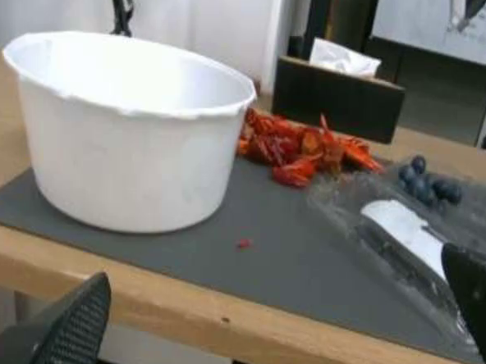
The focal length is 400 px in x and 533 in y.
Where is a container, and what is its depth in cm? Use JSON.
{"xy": [132, 119], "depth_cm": 30.2}
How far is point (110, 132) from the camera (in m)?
0.307
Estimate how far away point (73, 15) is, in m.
0.937
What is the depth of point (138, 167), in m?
0.326
